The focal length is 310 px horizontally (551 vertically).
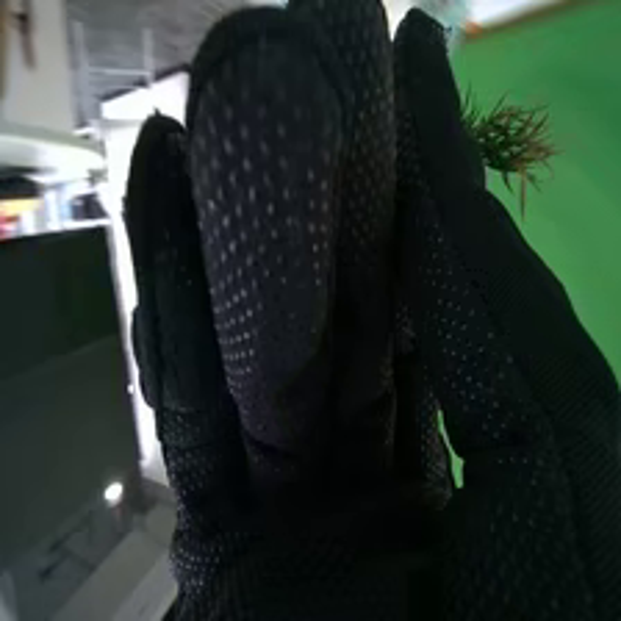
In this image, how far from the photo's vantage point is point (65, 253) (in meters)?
0.681

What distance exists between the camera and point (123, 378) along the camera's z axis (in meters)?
0.787

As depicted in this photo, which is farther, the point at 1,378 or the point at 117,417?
the point at 117,417

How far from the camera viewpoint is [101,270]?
73.9 cm

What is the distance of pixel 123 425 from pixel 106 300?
0.600 ft

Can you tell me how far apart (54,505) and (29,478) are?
6.0 cm

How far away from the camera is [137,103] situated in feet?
8.728

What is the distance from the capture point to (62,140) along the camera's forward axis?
54.8cm

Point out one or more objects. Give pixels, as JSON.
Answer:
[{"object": "sprig", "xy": [508, 137]}]

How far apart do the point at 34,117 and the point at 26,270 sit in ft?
4.676

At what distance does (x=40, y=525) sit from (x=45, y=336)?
22.3 centimetres

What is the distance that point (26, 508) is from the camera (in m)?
0.636

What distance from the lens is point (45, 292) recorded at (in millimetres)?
655

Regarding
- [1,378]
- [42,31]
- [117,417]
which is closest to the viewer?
[1,378]

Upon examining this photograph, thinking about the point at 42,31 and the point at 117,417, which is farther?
the point at 42,31

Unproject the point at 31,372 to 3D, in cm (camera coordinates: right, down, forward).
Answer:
(-57.8, 7.4, 63.7)

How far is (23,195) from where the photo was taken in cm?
69.1

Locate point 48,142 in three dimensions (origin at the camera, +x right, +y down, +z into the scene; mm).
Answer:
(-451, -158, 528)
